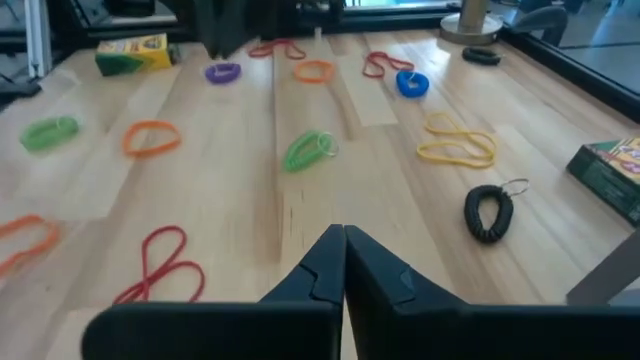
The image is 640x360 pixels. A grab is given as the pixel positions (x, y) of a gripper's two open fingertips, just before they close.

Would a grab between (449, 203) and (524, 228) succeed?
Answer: Yes

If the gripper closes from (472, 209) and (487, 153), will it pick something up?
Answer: No

